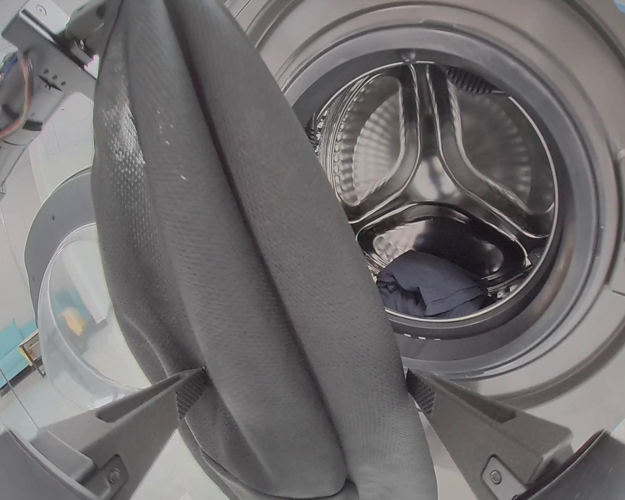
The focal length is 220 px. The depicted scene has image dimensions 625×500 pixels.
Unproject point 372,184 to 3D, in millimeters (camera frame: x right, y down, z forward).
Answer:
(132, -145, 461)

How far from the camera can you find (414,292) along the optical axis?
0.305 meters

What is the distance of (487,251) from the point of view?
363 mm

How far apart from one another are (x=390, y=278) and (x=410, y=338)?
0.117 meters

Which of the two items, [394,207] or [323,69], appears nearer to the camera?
[323,69]

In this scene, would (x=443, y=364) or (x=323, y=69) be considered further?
(x=443, y=364)

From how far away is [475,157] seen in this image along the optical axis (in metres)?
0.306

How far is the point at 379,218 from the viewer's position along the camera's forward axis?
0.477 m

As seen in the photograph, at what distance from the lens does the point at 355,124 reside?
433 mm

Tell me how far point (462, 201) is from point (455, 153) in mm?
87

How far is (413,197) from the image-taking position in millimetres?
408

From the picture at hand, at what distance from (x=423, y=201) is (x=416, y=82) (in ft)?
0.735

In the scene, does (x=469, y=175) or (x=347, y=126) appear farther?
(x=347, y=126)

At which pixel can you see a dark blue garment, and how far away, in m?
(428,285), 0.289 m

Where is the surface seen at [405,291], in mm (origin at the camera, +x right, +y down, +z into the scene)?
(148, 64, 325)

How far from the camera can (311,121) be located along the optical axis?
21.4cm

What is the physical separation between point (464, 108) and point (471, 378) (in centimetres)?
39.4

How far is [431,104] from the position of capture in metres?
0.314
